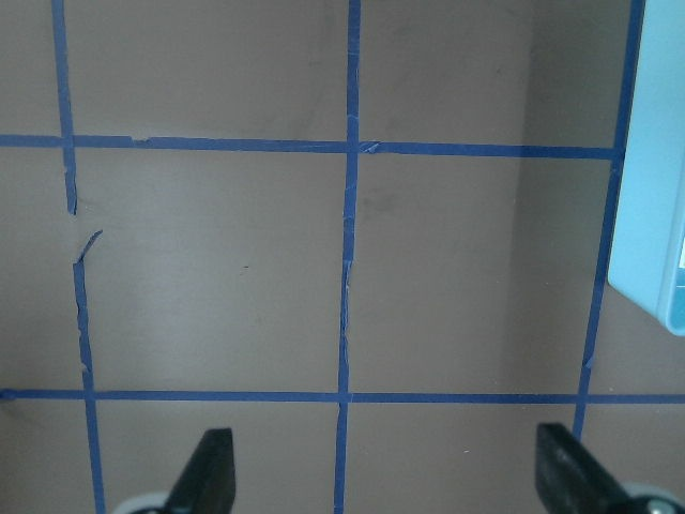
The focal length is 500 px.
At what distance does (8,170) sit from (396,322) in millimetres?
373

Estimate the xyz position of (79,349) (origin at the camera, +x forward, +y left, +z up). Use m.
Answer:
(0.472, 0.252, -0.088)

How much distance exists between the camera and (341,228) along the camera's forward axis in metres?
0.454

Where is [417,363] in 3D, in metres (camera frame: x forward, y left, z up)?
(0.486, -0.071, -0.104)

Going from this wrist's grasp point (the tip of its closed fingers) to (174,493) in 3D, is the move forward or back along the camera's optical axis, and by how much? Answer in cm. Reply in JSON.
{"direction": "back", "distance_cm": 4.9}

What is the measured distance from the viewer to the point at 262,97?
16.81 inches

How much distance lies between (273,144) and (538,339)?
31.3 centimetres

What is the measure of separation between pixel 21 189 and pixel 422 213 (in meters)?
0.356

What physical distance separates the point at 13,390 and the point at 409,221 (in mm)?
414

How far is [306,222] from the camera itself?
17.80 inches

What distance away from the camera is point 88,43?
413 millimetres

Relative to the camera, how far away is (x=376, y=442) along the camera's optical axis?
504mm

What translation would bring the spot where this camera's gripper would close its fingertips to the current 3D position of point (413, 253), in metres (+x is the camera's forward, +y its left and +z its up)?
(0.301, -0.052, 0.061)

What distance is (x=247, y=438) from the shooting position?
49.8cm

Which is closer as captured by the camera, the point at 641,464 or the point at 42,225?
the point at 42,225

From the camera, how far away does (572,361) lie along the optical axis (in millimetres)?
491

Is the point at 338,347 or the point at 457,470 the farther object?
the point at 457,470

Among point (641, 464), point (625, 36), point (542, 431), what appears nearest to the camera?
point (542, 431)

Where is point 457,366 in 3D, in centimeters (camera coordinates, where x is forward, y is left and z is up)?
(48.8, -11.1, -10.7)

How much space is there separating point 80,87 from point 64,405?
0.984ft

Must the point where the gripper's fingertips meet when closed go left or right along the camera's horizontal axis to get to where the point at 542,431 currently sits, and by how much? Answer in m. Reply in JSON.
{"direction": "right", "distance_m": 0.044}

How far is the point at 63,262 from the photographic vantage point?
453 mm

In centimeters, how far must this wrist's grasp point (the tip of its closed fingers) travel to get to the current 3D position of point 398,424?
36.0

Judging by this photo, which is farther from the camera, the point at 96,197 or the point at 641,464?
the point at 641,464

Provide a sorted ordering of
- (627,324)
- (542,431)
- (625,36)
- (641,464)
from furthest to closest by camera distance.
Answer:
1. (641,464)
2. (627,324)
3. (625,36)
4. (542,431)

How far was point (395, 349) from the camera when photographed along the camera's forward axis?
1.582 feet

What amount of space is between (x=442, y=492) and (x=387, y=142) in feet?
1.183
